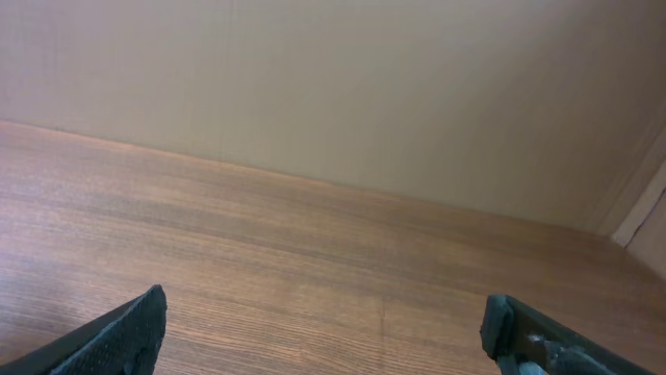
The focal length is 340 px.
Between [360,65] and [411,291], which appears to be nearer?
[411,291]

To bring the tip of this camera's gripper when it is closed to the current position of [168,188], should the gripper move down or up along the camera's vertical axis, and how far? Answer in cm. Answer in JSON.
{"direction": "up", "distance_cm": 3.2}

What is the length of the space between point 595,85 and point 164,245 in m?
0.692

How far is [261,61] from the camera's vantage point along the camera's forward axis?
561 mm

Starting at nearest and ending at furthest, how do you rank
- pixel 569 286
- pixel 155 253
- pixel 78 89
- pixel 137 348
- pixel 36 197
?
pixel 137 348 < pixel 155 253 < pixel 36 197 < pixel 569 286 < pixel 78 89

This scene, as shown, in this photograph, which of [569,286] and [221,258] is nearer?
[221,258]

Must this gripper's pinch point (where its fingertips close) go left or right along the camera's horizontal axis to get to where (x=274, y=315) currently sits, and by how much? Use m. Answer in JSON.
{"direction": "left", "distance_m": 0.054}

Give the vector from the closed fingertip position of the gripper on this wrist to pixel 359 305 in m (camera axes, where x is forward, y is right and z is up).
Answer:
(0.265, 0.032, -0.092)

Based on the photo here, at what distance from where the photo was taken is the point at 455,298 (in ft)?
1.304

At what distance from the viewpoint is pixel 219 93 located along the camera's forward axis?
23.08 inches

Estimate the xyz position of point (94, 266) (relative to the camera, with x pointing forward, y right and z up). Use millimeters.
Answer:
(341, -241, -81)

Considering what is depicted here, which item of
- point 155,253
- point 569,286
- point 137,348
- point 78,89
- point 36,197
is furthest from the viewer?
point 78,89

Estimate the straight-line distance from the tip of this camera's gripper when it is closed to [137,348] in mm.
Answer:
49

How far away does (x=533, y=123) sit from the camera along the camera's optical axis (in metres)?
0.580

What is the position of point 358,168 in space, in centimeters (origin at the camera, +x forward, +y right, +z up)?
(62.8, 5.3, 3.4)

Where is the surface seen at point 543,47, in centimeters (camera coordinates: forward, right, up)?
(53.2, 34.1, 22.1)

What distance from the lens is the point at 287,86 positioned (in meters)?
0.576

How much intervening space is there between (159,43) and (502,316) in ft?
2.083

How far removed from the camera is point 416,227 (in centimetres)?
53.7

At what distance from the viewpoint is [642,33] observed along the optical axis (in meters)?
0.520

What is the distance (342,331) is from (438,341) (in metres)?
0.097

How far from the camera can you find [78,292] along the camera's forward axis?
0.309 m

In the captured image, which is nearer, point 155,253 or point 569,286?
point 155,253

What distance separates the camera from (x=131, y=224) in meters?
0.413

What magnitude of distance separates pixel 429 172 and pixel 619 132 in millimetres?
329

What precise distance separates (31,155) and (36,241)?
0.245 meters

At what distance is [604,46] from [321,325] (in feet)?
1.977
